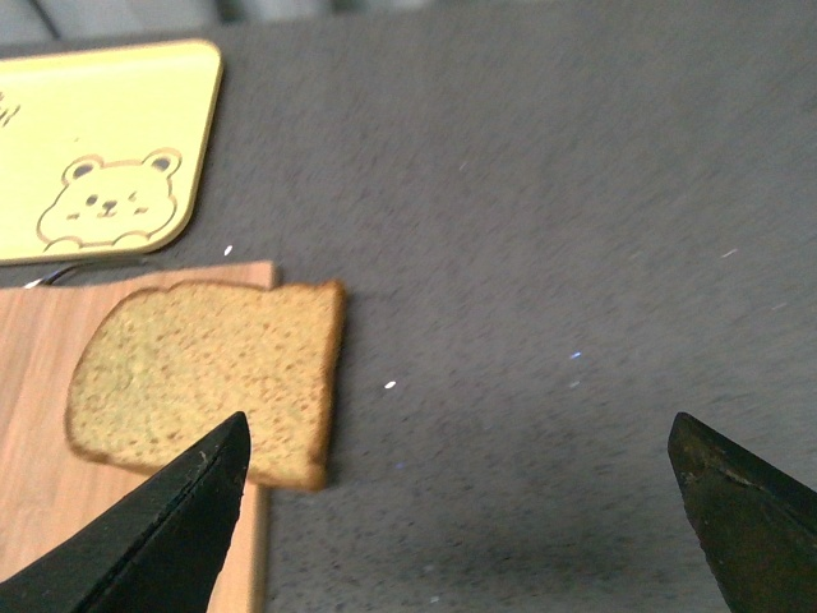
(1) Which way should the gripper drift, left or right, to bump into the bamboo cutting board at [52, 491]?
Solution: left
(2) If the camera turned away from the bamboo cutting board at [52, 491] by mistake, from which edge of the view would the bamboo cutting board at [52, 491] leave, right or left?
Solution: left
